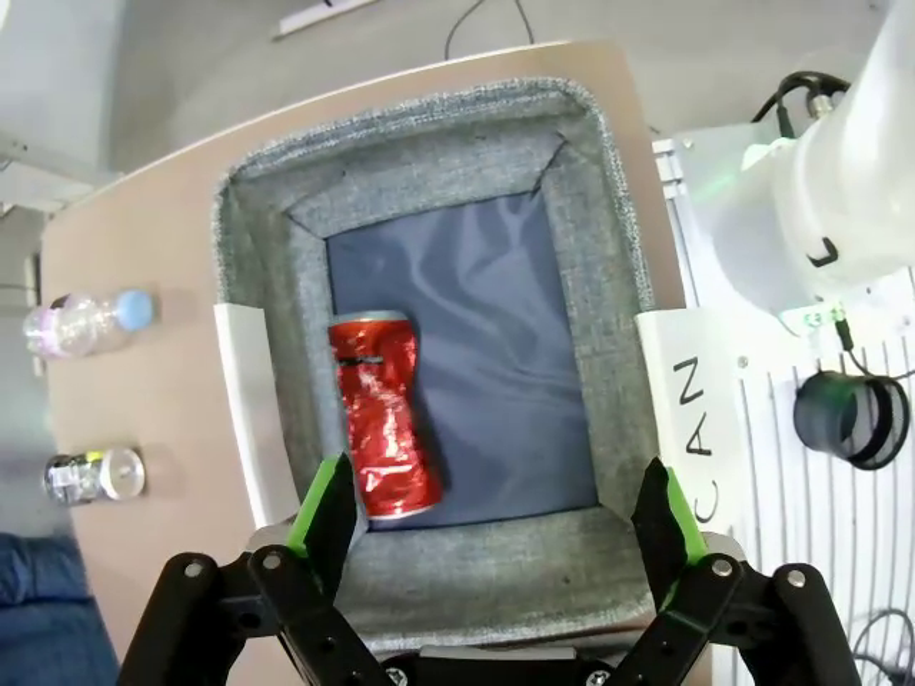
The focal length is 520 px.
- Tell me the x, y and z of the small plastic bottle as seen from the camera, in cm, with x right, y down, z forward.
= (-32.3, -2.5, 37.0)
